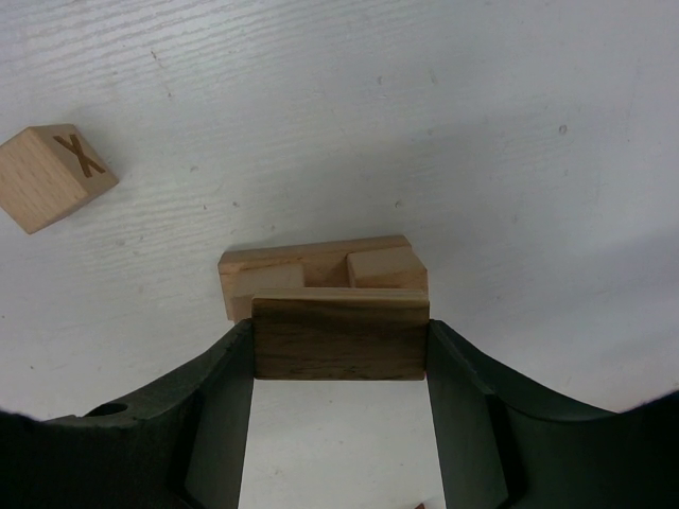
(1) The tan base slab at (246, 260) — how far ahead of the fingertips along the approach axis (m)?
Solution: 0.039
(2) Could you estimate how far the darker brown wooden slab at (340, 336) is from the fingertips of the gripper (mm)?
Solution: 18
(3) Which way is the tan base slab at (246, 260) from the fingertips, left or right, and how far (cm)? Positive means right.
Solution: -4.4
